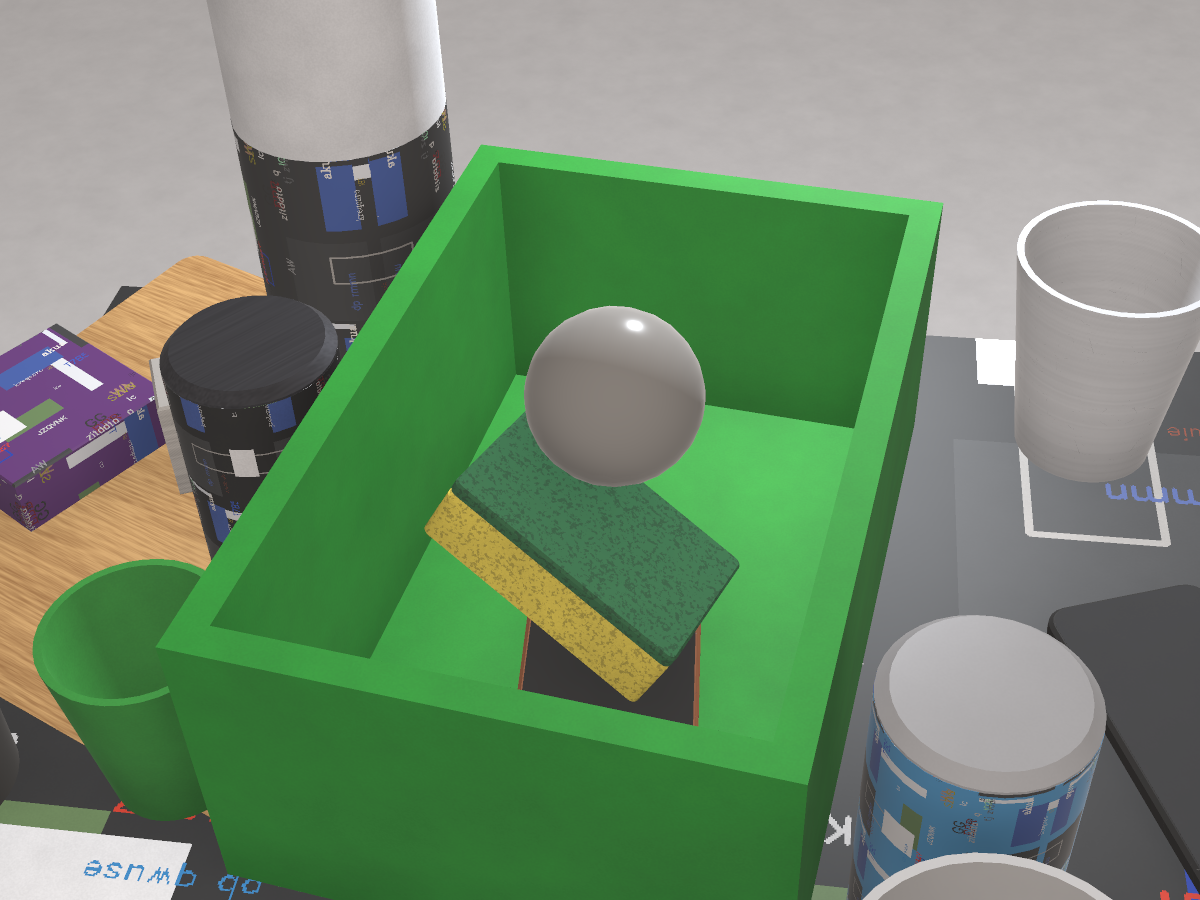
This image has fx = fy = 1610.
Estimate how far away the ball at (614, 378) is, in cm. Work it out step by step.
True size ≈ 6.5 cm
Opposite edges: (614, 306), (614, 486)
Size in pixels = 486 − 306 = 180 px
Distance from the camera = focal length × true size ÷ size in pixels = 1610 × 6.5 ÷ 180 = 58.1 cm
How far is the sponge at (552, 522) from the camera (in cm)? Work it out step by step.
True size ≈ 10.1 cm
Opposite edges: (476, 459), (691, 636)
Size in pixels = √((691 − 476)² + (636 − 459)²) = 278 px
Distance from the camera = focal length × true size ÷ size in pixels = 1610 × 10.1 ÷ 278 = 58.5 cm
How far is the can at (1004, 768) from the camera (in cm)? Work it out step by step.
True size ≈ 6.4 cm
Opposite edges: (865, 751), (1091, 779)
Size in pixels = √((1091 − 865)² + (779 − 751)²) = 228 px
Distance from the camera = focal length × true size ÷ size in pixels = 1610 × 6.4 ÷ 228 = 45.2 cm
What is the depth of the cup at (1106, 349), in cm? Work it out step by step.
True size ≈ 12.1 cm
Opposite edges: (1105, 481), (1109, 201)
Size in pixels = √((1109 − 1105)² + (481 − 201)²) = 280 px
Distance from the camera = focal length × true size ÷ size in pixels = 1610 × 12.1 ÷ 280 = 69.6 cm
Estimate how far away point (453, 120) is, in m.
2.573
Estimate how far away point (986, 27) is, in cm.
275.4
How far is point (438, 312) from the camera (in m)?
0.649
